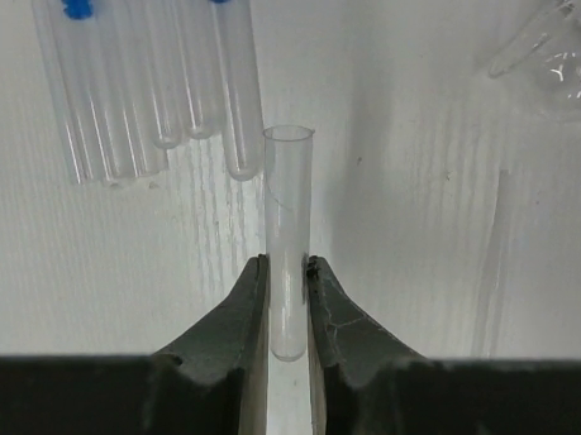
Check whether the distance from the camera to the point at x=1, y=325 is below 40 centimeters.
Options: No | Yes
-> Yes
Between the point at x=300, y=254 and the point at x=389, y=98, how much farther out is the latter?
Options: 2.8 centimeters | 5.1 centimeters
-> 2.8 centimeters
distance from camera to the point at x=493, y=224?
Options: 30.7 centimeters | 51.4 centimeters | 18.3 centimeters | 86.0 centimeters
-> 18.3 centimeters
From the viewpoint of this shot, is the point at x=509, y=253 under 28 centimeters away?
Options: No | Yes
-> Yes
does the point at x=575, y=225 sit further than 40 centimeters away from the lens
Options: No | Yes
-> No
What's the distance to the point at x=249, y=9 from the camera position?
Options: 17.9 centimeters | 10.0 centimeters
-> 17.9 centimeters
How far is it from the point at x=1, y=325 over to the point at x=493, y=224?
Options: 22.3 centimeters | 11.3 centimeters | 86.5 centimeters | 43.9 centimeters
-> 22.3 centimeters
